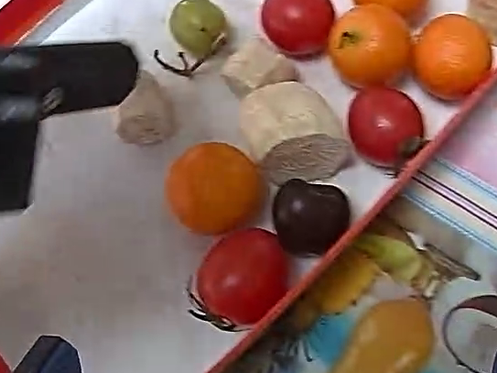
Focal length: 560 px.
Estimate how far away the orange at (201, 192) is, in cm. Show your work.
Actual size ≈ 3.5 cm
Opposite edges: (170, 208), (256, 166)
Apparent size = √((256 − 170)² + (208 − 166)²) = 96 px
Depth = focal length × actual size / apparent size = 560 × 3.5 / 96 = 20.4 cm
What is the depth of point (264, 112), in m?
0.205
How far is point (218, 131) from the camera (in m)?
0.240
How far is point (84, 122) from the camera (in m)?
0.251
